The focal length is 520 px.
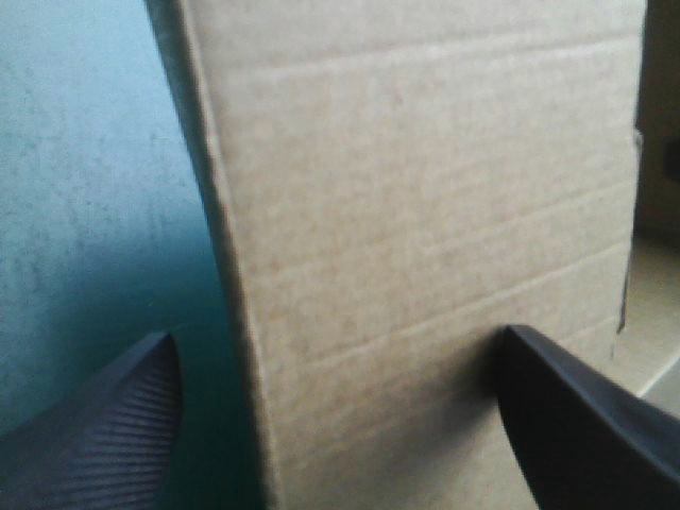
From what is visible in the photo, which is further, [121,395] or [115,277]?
[115,277]

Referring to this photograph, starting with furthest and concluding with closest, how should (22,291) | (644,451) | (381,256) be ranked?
(22,291)
(381,256)
(644,451)

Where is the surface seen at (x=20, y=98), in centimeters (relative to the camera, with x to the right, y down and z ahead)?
(-19.9, -8.3, 33.5)

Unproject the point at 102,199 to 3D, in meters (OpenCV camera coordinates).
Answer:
(-0.150, -0.019, 0.341)

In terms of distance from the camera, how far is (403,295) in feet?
0.333

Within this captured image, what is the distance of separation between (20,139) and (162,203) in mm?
90

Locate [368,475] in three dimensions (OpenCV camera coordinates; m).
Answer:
(0.007, 0.051, 0.109)

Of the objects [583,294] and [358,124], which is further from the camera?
[583,294]

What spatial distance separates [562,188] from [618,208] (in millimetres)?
22

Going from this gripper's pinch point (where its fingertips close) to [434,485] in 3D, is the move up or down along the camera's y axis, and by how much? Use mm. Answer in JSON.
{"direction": "down", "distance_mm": 27}

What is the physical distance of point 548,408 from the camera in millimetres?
96

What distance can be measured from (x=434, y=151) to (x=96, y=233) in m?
0.290

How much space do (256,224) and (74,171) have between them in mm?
300

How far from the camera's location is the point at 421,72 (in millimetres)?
91

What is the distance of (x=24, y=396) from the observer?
28.6 centimetres

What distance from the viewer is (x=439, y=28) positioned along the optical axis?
91 mm

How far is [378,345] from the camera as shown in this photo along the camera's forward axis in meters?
0.102

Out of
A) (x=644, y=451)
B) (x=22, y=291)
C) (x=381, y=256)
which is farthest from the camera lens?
(x=22, y=291)

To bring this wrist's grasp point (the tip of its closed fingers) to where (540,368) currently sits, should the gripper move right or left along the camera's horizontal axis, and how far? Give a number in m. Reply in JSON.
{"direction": "right", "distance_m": 0.036}

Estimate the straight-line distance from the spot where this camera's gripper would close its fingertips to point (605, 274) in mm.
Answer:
69

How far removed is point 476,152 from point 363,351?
4.4cm

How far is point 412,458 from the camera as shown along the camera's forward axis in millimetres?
114

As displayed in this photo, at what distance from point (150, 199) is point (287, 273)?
295 millimetres

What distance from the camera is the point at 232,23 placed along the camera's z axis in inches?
2.89

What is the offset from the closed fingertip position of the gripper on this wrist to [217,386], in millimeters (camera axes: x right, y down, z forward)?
(-78, 70, 218)

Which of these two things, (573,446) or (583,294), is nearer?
(573,446)

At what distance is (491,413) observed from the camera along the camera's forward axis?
123mm
